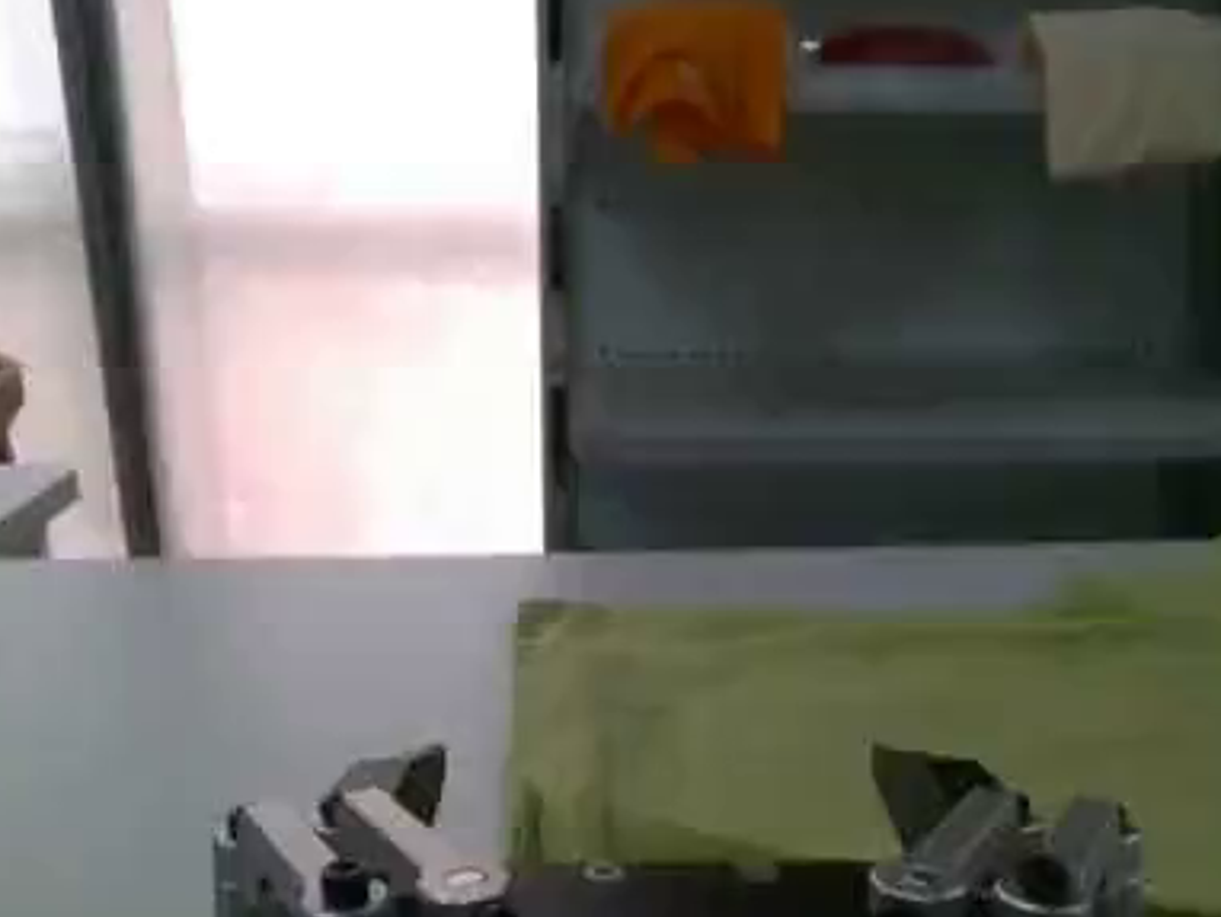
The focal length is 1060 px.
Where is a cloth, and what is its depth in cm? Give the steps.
Pixel: (698, 49)
Edge pixels: (605, 79), (784, 79)
Span in the image = 784 − 605 = 179 px
Real span ≈ 17.6 cm
Depth = focal length × real span ÷ span in the image = 1060 × 17.6 ÷ 179 = 104.2 cm
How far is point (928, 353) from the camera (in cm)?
149.6
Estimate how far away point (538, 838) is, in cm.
34.4
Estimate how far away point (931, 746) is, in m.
0.400
